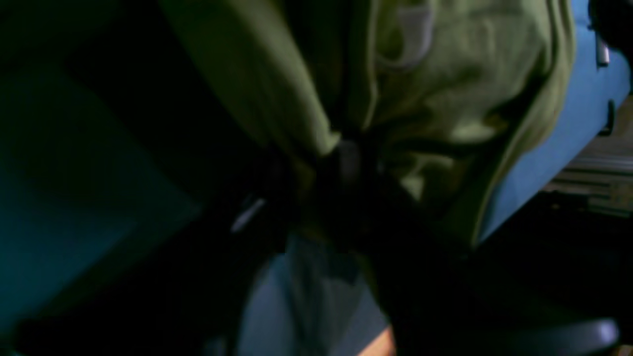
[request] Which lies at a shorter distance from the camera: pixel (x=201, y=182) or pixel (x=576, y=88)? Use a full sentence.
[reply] Between pixel (x=201, y=182) and pixel (x=576, y=88), the one more in the foreground is pixel (x=201, y=182).
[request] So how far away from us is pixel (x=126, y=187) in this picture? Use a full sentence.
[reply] The z-distance from the camera to pixel (x=126, y=187) is 3.1 in.
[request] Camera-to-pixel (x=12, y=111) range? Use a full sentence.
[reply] The distance between the lens and pixel (x=12, y=111) is 2.5 in.
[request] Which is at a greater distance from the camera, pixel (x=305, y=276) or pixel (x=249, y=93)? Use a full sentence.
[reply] Depth comparison of pixel (x=305, y=276) and pixel (x=249, y=93): the farther is pixel (x=305, y=276).
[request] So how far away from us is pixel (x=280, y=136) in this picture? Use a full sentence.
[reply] The distance between the lens and pixel (x=280, y=136) is 3.7 in.
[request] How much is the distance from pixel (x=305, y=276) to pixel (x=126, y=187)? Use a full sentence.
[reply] The Euclidean distance from pixel (x=305, y=276) to pixel (x=126, y=187) measures 3.0 in.
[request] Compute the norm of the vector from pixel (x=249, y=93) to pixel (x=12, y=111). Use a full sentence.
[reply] The Euclidean distance from pixel (x=249, y=93) to pixel (x=12, y=111) measures 2.3 in.
